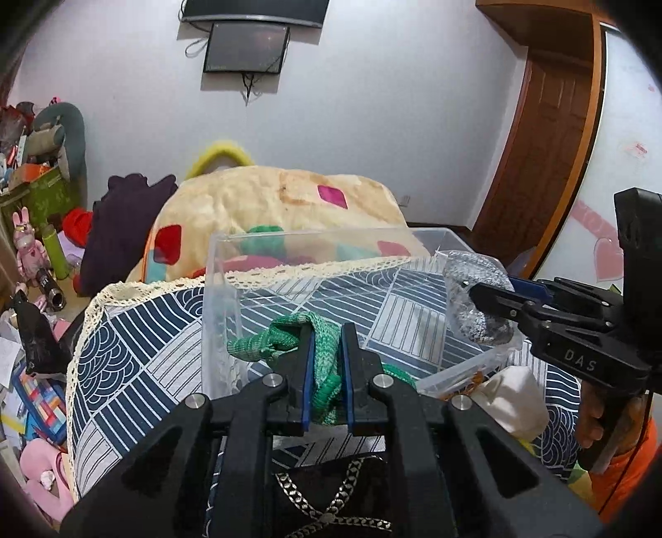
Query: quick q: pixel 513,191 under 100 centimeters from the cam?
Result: No.
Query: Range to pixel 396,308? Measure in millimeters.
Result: Roughly 265 millimeters from the viewpoint.
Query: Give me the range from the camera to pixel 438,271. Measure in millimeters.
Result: Roughly 326 millimeters from the viewpoint.
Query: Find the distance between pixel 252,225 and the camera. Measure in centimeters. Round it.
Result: Pixel 252,225 sits about 54 centimeters away.
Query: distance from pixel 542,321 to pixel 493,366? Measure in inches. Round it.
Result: About 4 inches apart.
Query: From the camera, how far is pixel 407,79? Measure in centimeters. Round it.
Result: Close to 123 centimeters.
